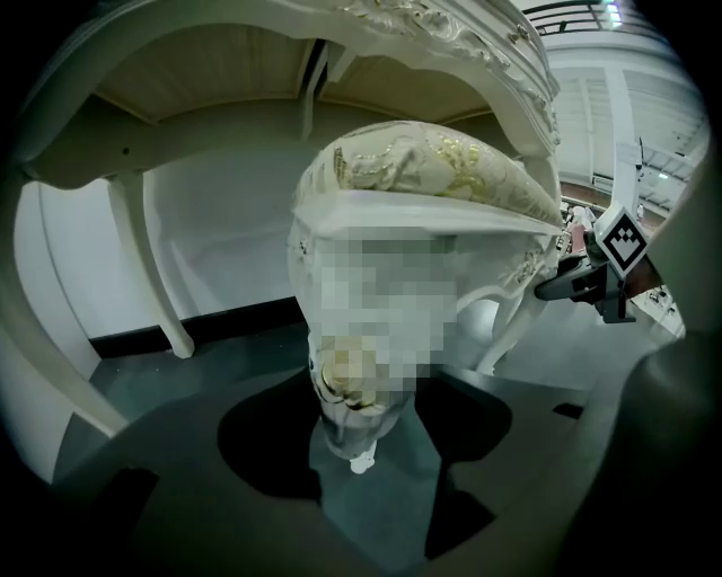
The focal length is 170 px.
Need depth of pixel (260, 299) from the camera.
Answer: Maybe 45.8 centimetres.
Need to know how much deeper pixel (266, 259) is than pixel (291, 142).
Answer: 11.2 centimetres behind.
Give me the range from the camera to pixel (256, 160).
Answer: Somewhere near 29.9 centimetres.
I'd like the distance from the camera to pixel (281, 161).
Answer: 32.6 centimetres.
